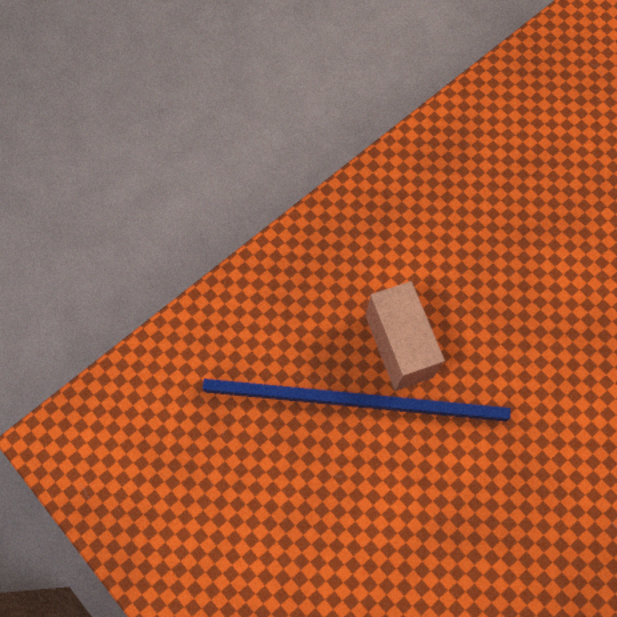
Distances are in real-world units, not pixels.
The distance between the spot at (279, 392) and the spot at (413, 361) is 11.0 centimeters.
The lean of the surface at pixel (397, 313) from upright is 90°.
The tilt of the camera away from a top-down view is 20°.
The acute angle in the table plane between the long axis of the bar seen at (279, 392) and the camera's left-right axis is 6°.
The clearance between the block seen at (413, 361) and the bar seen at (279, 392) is 0.7 centimeters.
